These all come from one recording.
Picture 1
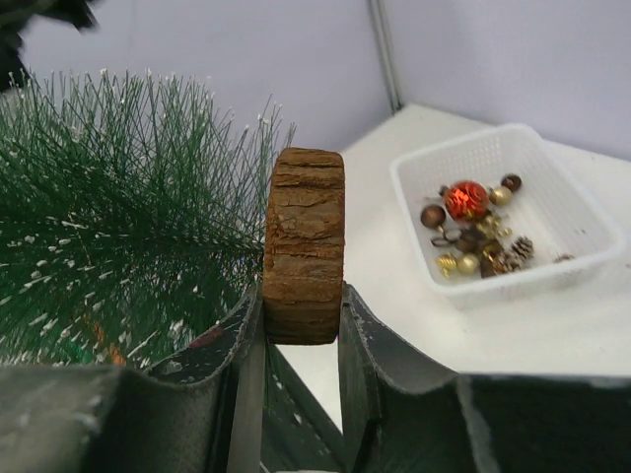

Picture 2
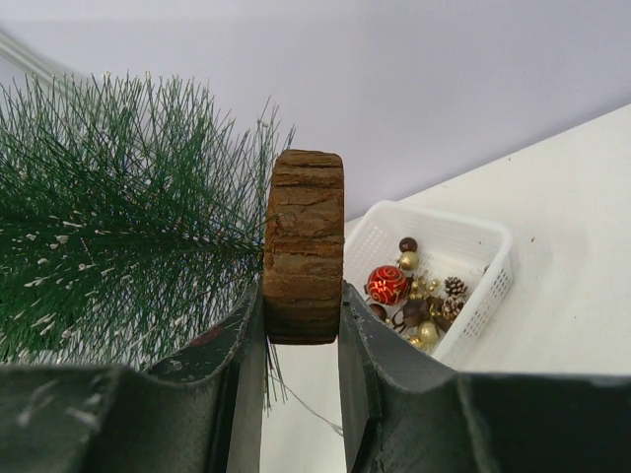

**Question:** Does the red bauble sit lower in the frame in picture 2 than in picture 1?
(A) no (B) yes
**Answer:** (B)

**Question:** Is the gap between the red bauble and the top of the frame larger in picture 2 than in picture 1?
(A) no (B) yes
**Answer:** (B)

